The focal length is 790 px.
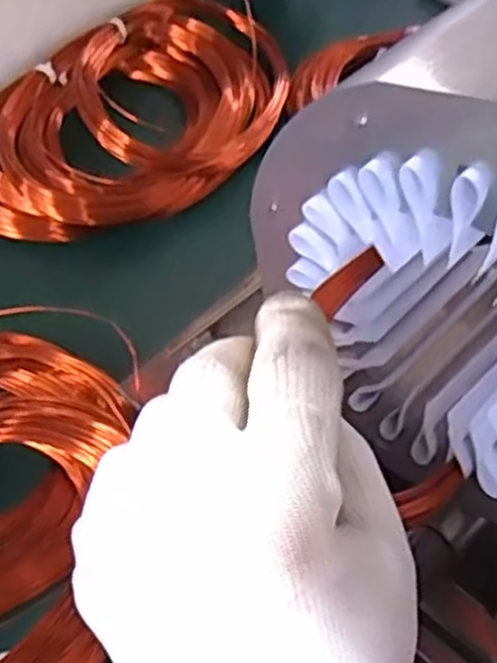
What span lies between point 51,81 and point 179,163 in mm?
94

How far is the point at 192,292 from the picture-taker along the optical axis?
1.400 feet

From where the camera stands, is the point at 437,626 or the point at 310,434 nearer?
the point at 310,434

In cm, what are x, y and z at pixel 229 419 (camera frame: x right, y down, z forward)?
(-0.5, 2.3, 19.8)

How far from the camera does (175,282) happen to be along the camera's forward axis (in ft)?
1.390

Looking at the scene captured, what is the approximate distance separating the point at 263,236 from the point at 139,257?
0.166m

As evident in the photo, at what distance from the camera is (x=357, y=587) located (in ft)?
0.620

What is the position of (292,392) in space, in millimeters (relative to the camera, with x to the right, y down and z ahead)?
(10, 15, 188)

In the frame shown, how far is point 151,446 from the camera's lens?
0.213 metres

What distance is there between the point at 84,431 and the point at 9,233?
14.3cm

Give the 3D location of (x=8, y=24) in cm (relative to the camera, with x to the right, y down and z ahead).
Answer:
(-13.0, -16.2, 43.3)

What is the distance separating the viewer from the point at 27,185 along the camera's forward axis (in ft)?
1.285

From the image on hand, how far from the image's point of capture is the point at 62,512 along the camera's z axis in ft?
1.061

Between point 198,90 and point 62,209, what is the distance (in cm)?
13.6

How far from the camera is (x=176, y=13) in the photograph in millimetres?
492

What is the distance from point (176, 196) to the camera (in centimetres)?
41.6

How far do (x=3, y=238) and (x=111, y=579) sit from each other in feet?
0.797

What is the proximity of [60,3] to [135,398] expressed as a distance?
25.1 cm

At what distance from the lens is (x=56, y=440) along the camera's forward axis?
0.306 meters
